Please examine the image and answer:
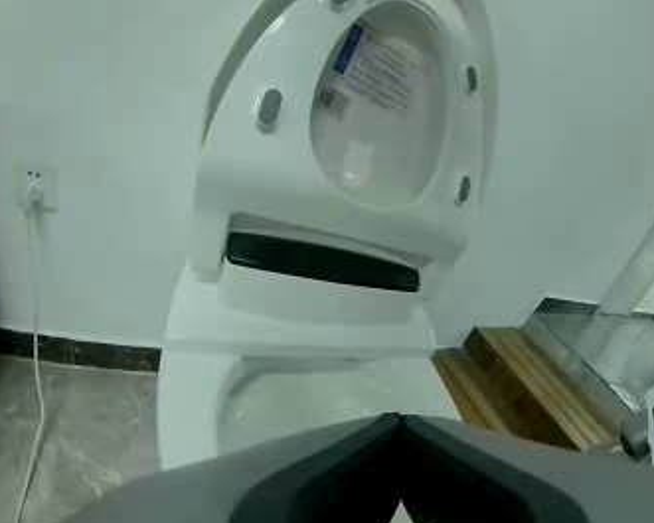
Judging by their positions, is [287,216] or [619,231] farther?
[619,231]

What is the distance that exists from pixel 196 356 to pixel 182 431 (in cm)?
9.7

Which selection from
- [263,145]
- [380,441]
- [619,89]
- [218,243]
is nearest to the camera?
[380,441]

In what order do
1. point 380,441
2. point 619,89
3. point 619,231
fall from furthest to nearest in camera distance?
1. point 619,231
2. point 619,89
3. point 380,441

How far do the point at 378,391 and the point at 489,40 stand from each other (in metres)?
0.62

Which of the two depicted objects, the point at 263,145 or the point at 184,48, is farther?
the point at 184,48

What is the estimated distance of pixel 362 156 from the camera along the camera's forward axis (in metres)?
0.44

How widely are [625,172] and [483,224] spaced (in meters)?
0.82

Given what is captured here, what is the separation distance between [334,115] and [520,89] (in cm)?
50.7

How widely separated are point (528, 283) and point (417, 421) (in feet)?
3.88

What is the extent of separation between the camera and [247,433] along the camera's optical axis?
1.367 feet

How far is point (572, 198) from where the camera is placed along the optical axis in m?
0.82

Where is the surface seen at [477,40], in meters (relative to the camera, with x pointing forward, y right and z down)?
(0.380, 0.221, -0.364)

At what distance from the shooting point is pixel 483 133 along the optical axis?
41.2 centimetres

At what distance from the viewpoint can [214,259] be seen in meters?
0.36

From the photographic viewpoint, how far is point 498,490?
0.171ft

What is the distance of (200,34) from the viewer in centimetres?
39.8

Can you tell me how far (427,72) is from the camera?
1.349 ft

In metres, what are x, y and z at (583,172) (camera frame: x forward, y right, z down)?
(0.767, 0.858, -0.326)

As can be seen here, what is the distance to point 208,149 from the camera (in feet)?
0.98

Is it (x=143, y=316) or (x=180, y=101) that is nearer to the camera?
(x=180, y=101)

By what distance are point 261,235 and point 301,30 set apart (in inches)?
9.80

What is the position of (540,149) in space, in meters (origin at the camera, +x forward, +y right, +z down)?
(0.673, 0.579, -0.330)
